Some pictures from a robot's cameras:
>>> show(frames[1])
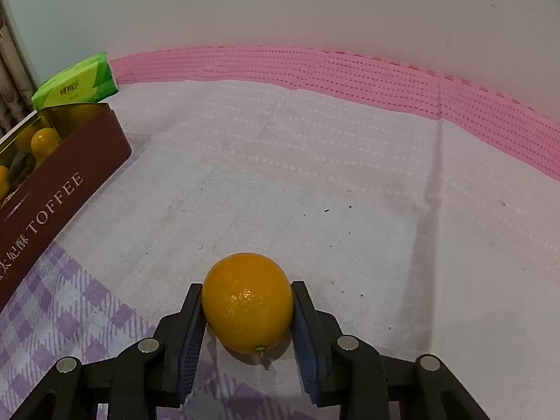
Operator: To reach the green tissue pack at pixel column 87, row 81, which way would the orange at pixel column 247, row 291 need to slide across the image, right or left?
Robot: Left.
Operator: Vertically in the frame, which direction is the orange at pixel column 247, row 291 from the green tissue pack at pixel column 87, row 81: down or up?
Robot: Down.
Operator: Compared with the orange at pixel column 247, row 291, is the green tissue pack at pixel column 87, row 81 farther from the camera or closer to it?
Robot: Farther.
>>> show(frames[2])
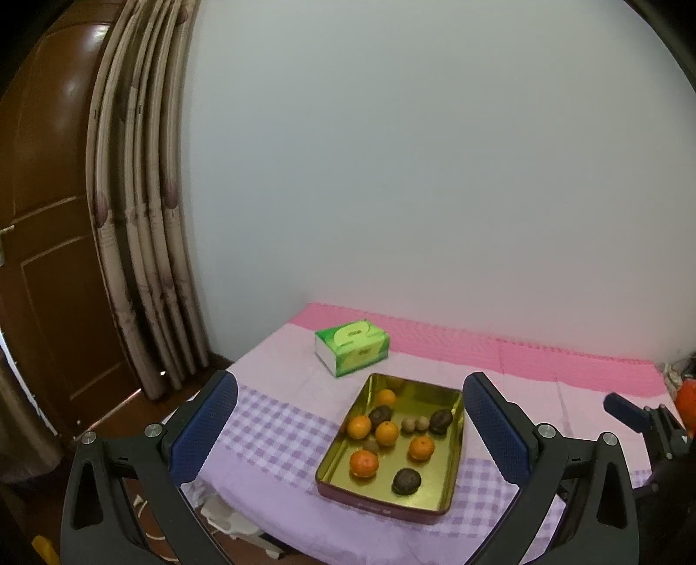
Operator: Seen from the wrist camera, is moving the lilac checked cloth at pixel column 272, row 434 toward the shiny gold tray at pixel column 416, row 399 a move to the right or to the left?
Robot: Right.
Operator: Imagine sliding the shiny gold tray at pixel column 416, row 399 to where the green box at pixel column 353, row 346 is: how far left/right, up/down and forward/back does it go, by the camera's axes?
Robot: 11.5 centimeters left, 9.1 centimeters up, 6.7 centimeters forward.
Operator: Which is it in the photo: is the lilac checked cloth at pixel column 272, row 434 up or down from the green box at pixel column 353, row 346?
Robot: Down.
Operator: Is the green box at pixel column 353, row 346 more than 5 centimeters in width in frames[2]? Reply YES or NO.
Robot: YES.
